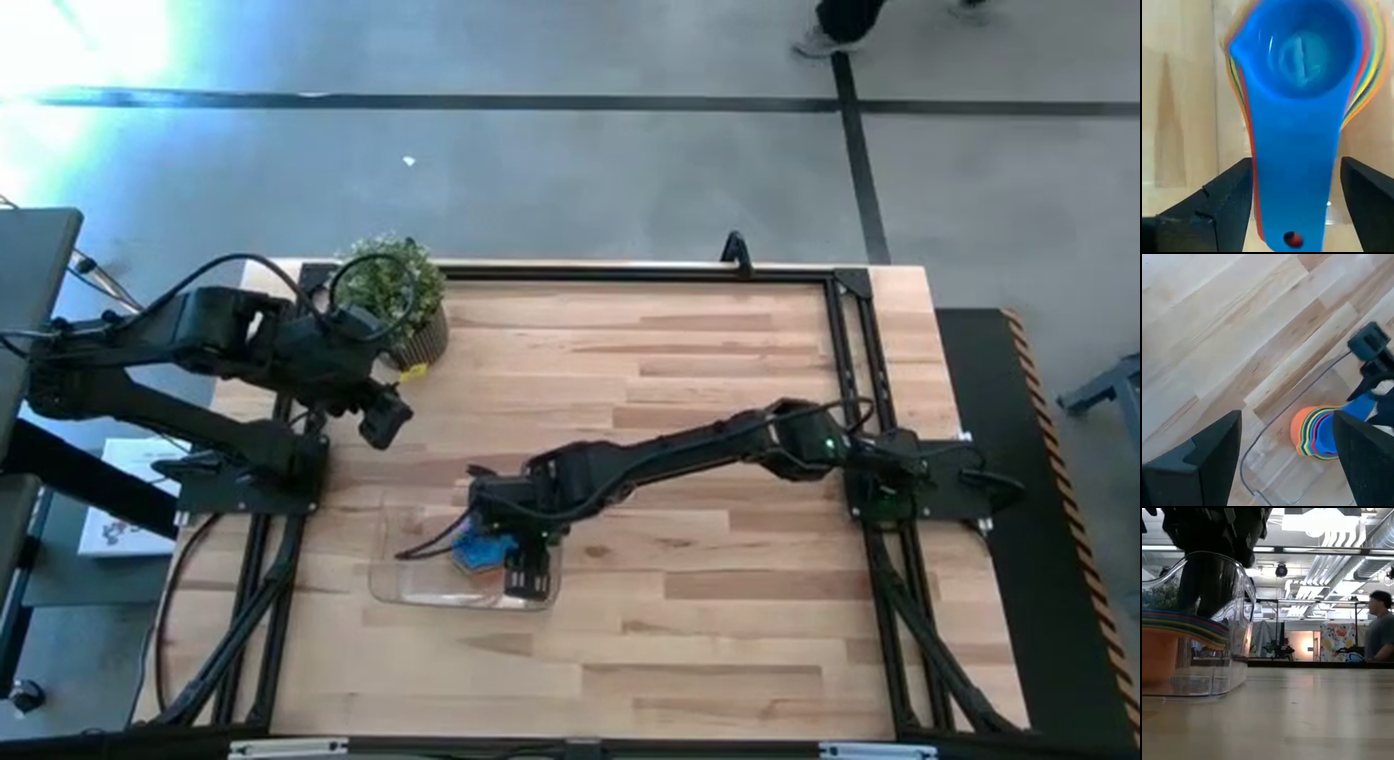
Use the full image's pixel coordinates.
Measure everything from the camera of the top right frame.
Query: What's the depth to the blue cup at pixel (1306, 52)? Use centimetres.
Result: around 10.0 cm
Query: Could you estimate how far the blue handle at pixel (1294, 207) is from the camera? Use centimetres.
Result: around 10.5 cm
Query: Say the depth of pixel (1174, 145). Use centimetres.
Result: around 20.8 cm
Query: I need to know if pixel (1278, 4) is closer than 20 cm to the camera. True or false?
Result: true
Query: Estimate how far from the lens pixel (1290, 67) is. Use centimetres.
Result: around 10.1 cm
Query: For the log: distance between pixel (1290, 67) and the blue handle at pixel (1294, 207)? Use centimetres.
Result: around 6.0 cm
